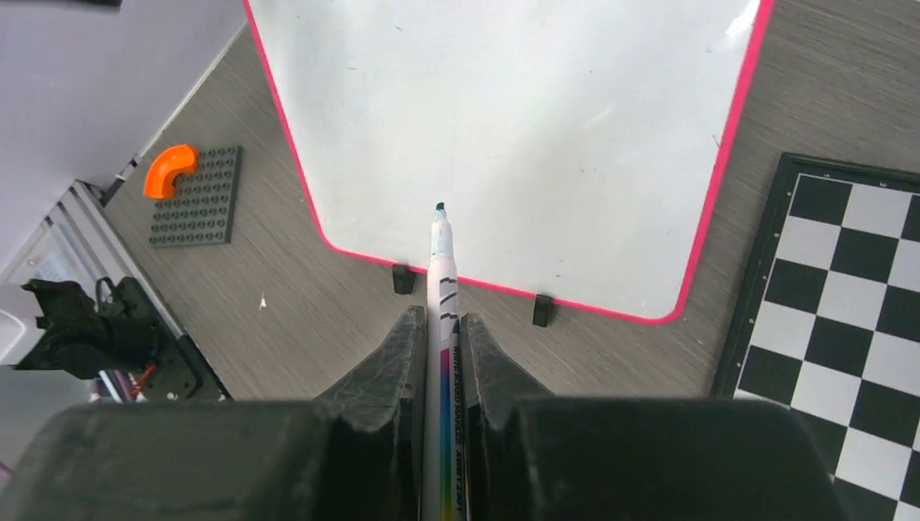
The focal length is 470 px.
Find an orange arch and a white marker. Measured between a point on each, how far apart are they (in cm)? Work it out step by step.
Orange arch: at (177, 162), depth ≈ 60.4 cm
White marker: at (442, 453), depth ≈ 10.1 cm
Difference in the image plane ≈ 39.8 cm
Depth difference = 60.4 − 10.1 = 50.3 cm
Total distance = √(difference in the image plane² + depth difference²) = √(39.8² + 50.3²) = 64.1 cm
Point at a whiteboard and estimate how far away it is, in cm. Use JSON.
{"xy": [538, 113], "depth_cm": 31.1}
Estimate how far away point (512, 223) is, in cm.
37.7
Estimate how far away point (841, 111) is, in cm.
38.8
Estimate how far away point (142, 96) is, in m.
0.688
